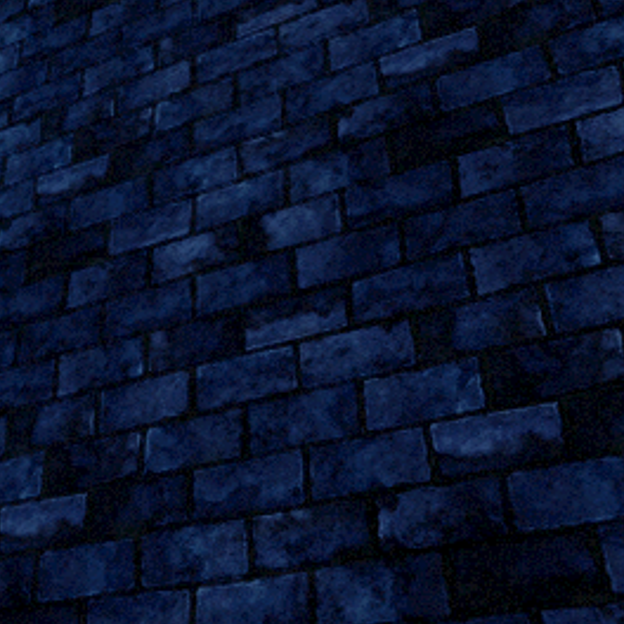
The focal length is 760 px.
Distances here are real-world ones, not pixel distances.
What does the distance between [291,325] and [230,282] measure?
32 centimetres

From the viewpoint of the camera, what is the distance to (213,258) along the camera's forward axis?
2.78m

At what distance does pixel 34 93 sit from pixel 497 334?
2549 mm

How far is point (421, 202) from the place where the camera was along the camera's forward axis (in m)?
2.60

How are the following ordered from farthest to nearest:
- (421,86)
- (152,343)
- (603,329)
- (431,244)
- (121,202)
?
(121,202) > (421,86) > (152,343) > (431,244) > (603,329)

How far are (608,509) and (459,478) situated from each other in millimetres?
385

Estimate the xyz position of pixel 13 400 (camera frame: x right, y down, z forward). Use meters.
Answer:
(-1.11, 0.34, 2.75)

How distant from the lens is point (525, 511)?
6.38 feet

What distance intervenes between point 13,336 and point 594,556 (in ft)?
7.28

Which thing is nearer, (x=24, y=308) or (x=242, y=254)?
(x=242, y=254)

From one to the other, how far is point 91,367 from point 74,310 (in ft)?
0.93

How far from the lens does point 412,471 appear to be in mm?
2106

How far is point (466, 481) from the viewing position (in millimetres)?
2042

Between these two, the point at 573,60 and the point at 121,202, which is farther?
the point at 121,202

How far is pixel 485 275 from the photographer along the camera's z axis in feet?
7.79

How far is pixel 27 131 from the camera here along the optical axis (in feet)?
11.7

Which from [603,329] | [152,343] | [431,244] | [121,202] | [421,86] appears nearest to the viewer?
[603,329]

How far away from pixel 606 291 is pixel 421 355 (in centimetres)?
54

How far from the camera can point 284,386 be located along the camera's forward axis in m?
2.40

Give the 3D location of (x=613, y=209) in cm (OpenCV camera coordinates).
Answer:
(88, -28, 235)

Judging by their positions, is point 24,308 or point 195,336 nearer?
point 195,336

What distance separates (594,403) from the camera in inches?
80.6

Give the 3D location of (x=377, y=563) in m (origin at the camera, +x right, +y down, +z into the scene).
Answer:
(0.18, 0.69, 1.99)
